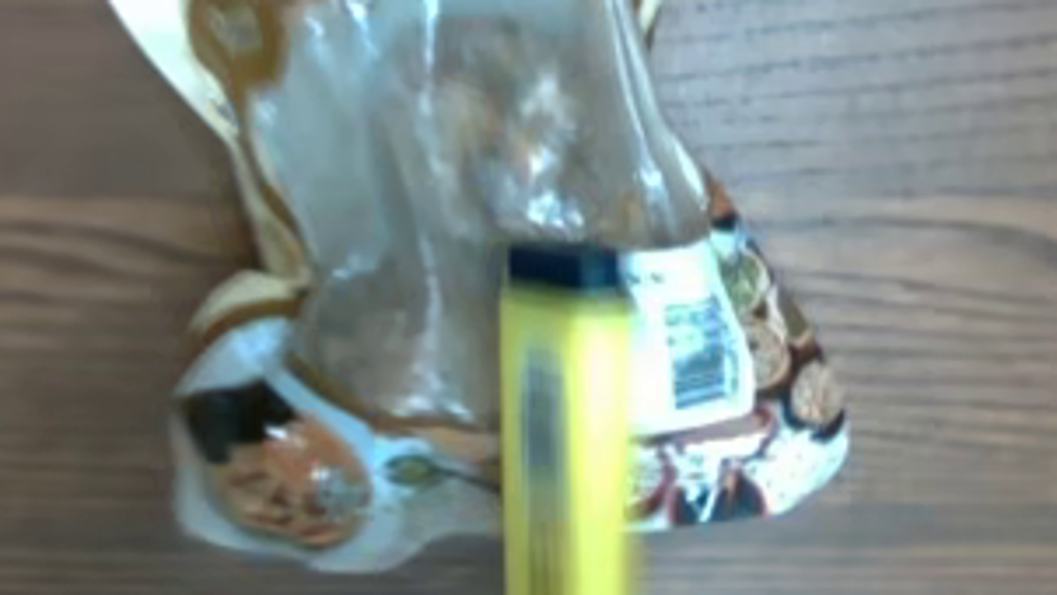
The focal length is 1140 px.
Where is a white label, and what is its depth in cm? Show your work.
Location: (687, 344)
Edge pixels: (684, 247), (692, 425)
Size in pixels = √((692 − 684)² + (425 − 247)²) = 178 px
True size ≈ 3.6 cm
Distance from the camera = focal length × true size ÷ size in pixels = 1140 × 3.6 ÷ 178 = 23.1 cm
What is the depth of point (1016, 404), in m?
0.271
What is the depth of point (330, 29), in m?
0.215
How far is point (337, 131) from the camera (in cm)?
22.0
